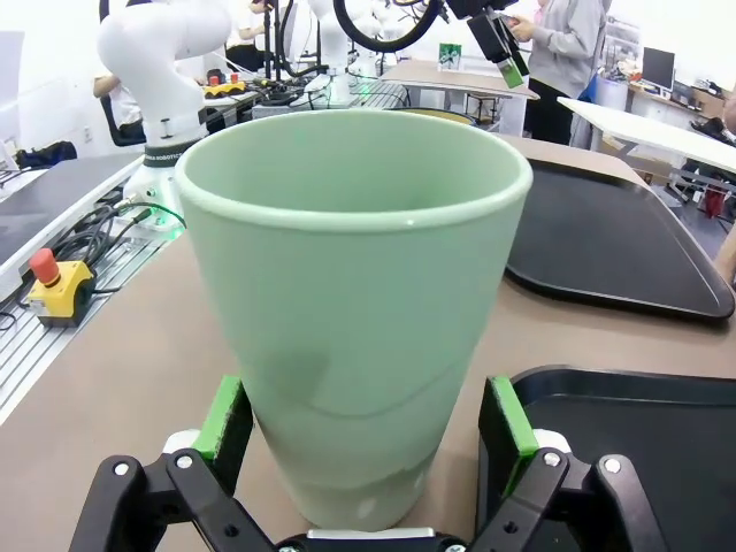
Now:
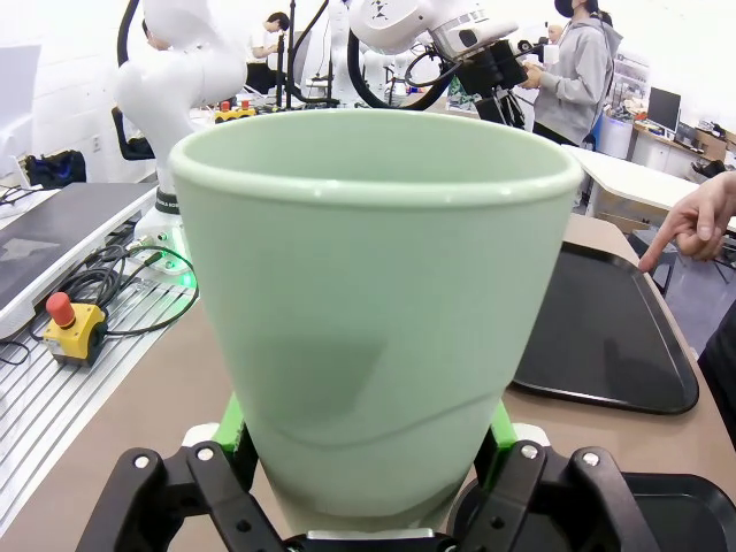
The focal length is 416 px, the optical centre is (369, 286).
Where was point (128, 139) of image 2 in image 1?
[118, 126]
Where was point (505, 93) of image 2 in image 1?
[497, 15]
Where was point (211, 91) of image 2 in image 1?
[195, 41]
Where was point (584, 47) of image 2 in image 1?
[577, 3]
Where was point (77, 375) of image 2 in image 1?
[64, 336]
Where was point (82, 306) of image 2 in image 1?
[67, 263]
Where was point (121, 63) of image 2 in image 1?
[102, 19]
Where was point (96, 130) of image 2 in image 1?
[85, 121]
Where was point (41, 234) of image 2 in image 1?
[29, 208]
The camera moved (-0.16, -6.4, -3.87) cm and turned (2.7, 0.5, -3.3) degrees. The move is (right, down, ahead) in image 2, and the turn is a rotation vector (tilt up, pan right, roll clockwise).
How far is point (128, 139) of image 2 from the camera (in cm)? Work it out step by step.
Same point in image 1: (118, 126)
Lens distortion: too large to triangulate
Estimated depth ≈ 214.8 cm
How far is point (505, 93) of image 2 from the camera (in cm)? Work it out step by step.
Same point in image 1: (497, 15)
Lens distortion: too large to triangulate
Estimated depth ≈ 51.1 cm
